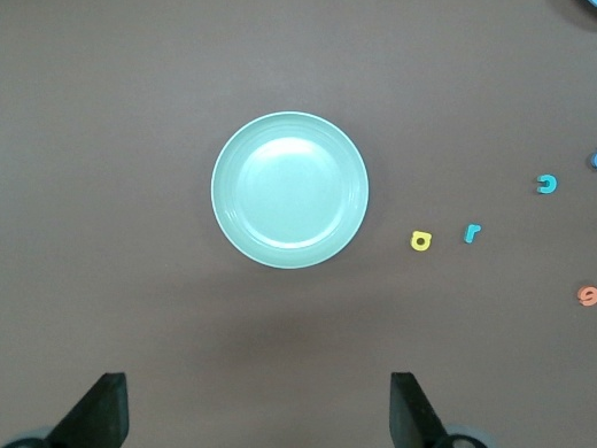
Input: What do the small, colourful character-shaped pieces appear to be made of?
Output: Plastic or foam
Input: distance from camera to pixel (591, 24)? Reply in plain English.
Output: I'd estimate 0.56 m.
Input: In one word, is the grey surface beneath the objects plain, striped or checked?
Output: Plain
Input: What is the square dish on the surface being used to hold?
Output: The dish is round rather than square, and it is empty.
